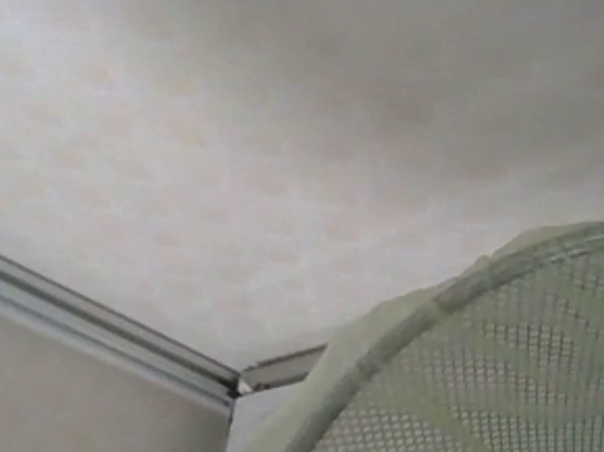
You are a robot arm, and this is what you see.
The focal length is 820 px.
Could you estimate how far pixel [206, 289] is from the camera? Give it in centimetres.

~72.2 centimetres

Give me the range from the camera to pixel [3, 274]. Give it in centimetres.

~74.2 centimetres

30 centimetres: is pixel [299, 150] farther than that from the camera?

yep

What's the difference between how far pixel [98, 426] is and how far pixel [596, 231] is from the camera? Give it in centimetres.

~56.5 centimetres

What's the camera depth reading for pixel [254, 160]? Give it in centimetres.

~54.2 centimetres

